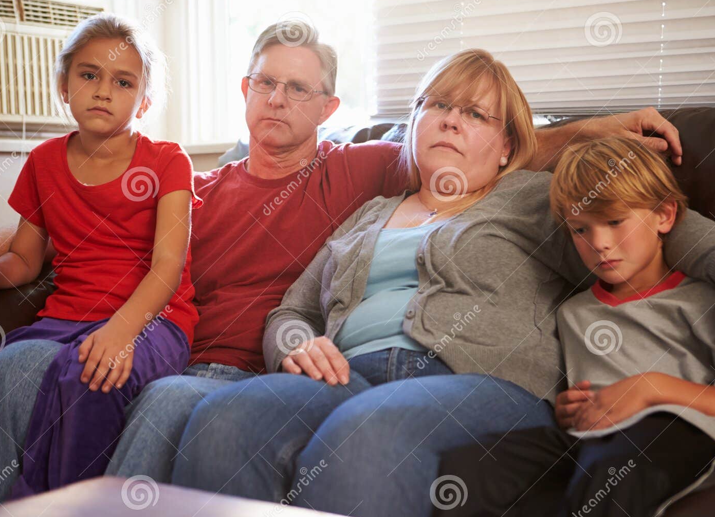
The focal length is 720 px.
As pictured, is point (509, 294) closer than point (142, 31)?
Yes

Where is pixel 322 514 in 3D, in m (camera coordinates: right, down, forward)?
(-0.03, 0.26, 0.71)

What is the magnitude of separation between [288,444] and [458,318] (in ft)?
1.23

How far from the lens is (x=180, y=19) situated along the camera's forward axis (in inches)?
111

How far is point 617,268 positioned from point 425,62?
132cm

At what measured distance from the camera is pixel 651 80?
2.01 m

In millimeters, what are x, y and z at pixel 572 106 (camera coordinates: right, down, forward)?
(633, -446, 2108)

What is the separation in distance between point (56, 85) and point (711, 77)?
1.65 metres

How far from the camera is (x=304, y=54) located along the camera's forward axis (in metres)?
1.68

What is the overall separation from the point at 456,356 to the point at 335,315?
278 mm

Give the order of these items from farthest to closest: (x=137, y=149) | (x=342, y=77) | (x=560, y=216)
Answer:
(x=342, y=77), (x=137, y=149), (x=560, y=216)

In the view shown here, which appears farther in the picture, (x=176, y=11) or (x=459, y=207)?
(x=176, y=11)

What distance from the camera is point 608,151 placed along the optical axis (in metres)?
1.24

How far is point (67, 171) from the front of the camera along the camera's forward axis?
1595mm

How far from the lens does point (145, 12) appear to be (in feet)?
9.15

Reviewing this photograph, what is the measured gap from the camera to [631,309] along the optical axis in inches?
45.3

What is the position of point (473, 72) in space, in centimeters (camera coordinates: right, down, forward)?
(23, -37, 144)

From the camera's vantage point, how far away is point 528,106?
1487 mm

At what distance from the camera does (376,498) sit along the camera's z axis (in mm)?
984

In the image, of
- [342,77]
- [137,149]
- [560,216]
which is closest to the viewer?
[560,216]

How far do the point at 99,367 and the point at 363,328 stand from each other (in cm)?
48

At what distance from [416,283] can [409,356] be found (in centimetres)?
17

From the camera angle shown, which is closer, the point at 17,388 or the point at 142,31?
the point at 17,388
